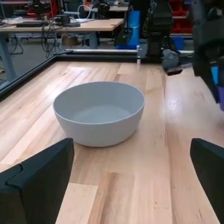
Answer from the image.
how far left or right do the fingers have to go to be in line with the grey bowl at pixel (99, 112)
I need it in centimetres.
My estimate is 4.5 centimetres to the left.
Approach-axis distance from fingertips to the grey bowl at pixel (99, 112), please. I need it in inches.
About 11.9 inches.
